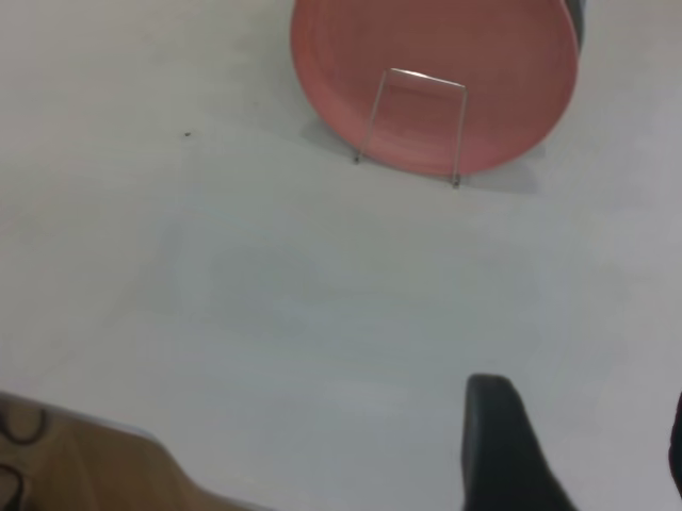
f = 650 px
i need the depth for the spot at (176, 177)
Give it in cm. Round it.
Roughly 53 cm.
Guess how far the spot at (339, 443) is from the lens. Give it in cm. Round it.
42 cm from the camera.
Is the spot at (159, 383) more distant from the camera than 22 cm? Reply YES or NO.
YES
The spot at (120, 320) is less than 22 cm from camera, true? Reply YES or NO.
NO
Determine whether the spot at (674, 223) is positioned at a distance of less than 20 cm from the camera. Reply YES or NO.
NO
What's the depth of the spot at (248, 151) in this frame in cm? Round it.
It's roughly 55 cm from the lens.
